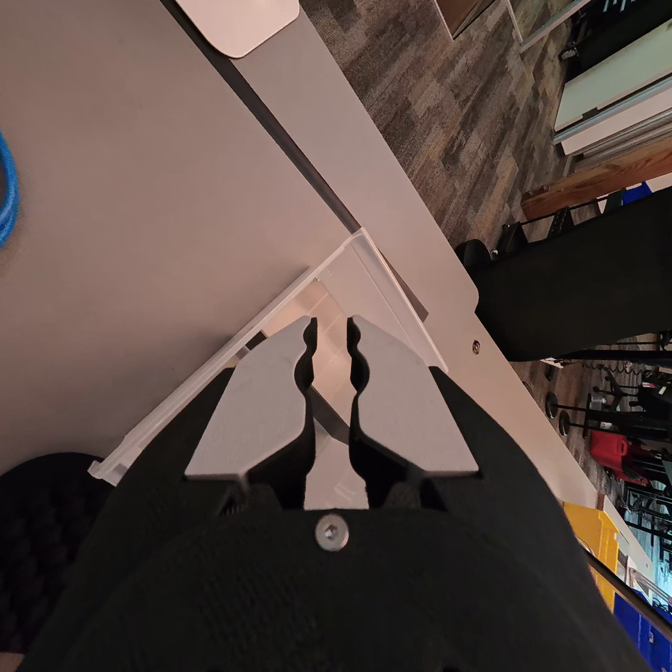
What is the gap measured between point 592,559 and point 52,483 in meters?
0.811

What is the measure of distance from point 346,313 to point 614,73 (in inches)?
179.62

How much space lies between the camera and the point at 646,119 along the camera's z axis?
2707mm

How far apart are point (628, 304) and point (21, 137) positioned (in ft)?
3.532

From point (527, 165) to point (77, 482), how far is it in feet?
11.579

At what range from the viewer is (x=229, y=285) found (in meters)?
0.305

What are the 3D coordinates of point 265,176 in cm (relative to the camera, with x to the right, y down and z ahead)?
(-8.3, -18.9, 33.3)

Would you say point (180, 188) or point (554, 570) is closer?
point (554, 570)

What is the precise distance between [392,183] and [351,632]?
52.3cm

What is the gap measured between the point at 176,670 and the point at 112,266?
0.292m

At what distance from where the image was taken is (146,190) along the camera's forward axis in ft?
0.863

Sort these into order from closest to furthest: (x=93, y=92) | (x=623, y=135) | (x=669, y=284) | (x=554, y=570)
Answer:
(x=554, y=570)
(x=93, y=92)
(x=669, y=284)
(x=623, y=135)

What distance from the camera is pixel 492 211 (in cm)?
217.1

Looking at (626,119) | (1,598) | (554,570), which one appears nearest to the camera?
(554,570)

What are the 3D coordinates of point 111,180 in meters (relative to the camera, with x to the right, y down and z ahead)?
(-0.197, -0.137, 0.247)

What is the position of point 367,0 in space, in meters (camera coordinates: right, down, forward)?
(0.165, -1.743, 1.465)

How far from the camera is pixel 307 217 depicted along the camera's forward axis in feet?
1.199

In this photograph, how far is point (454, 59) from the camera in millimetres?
1938

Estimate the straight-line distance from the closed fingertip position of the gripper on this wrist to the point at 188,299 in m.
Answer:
0.201

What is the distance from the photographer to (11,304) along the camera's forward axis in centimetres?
21.0

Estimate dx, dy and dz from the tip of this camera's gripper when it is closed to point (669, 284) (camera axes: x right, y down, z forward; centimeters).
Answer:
(74.7, -10.9, 48.5)

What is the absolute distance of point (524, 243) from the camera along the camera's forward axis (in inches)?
88.15

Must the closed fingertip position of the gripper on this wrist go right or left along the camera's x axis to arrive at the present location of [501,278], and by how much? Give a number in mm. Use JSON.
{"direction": "right", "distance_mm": 417}

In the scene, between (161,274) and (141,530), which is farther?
(161,274)

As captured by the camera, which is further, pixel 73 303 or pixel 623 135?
pixel 623 135

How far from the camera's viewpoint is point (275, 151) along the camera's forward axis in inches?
13.42

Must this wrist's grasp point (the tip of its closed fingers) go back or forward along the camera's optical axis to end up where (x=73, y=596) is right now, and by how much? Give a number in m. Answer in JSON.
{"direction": "back", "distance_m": 0.099}
